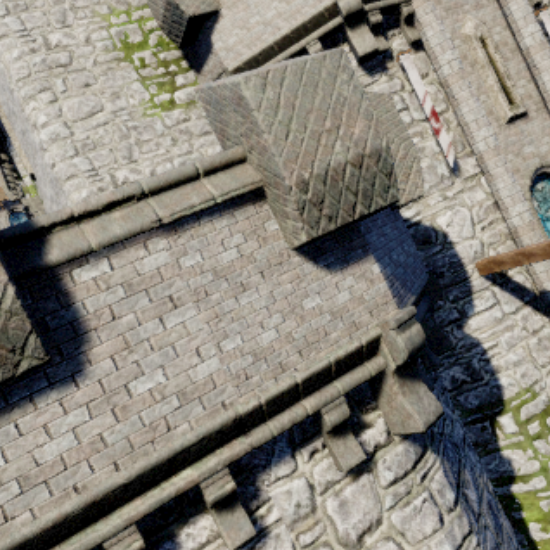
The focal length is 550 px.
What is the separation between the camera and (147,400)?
5437 millimetres

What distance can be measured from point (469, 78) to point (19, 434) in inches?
468

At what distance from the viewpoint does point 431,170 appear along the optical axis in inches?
498

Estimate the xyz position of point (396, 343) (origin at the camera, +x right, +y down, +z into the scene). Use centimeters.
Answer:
(141, 78, 621)

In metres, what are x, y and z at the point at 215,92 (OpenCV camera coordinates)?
(-0.64, -2.03, 6.26)

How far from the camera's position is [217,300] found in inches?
230

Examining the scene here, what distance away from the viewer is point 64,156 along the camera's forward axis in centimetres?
1351

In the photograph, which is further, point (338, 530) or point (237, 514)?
point (338, 530)

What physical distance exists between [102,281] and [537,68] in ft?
42.7

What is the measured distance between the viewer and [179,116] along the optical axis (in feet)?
47.6

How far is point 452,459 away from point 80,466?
5126 mm

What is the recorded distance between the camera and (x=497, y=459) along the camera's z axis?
12.9m

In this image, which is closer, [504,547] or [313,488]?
[313,488]

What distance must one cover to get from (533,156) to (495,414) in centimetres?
653

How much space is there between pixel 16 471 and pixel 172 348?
170cm

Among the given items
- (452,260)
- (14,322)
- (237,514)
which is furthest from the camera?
(452,260)

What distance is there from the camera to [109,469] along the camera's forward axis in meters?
5.23

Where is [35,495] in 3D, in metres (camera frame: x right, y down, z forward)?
(-2.09, 1.95, 5.00)

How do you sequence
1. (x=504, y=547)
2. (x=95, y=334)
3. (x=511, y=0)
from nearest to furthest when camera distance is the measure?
1. (x=95, y=334)
2. (x=504, y=547)
3. (x=511, y=0)

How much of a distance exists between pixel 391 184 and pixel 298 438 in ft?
10.2

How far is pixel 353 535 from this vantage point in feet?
20.9

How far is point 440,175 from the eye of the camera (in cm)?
1271

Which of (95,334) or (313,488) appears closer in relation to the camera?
(95,334)
